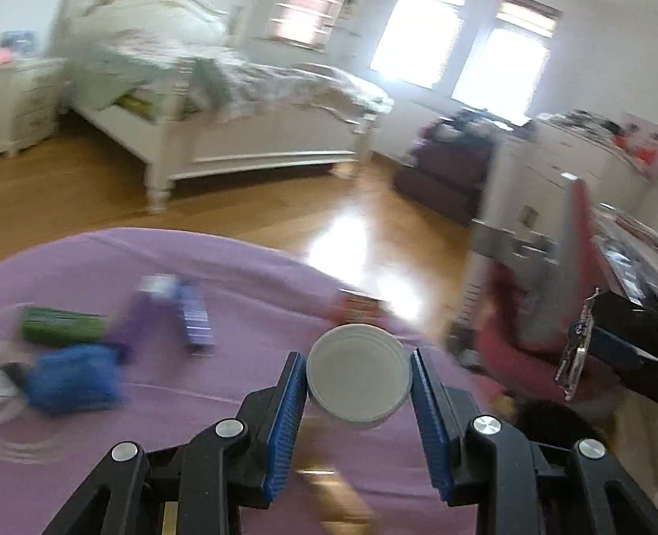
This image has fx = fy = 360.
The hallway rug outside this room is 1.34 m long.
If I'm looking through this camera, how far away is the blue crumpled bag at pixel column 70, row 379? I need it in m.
Somewhere near 0.183 m.

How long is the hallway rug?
1.34 m

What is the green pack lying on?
The purple cloth

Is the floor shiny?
Yes, it is

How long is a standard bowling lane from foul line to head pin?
It is 60 feet, or about 18.3 metres, long.

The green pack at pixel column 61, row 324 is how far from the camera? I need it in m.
0.214 m or so.

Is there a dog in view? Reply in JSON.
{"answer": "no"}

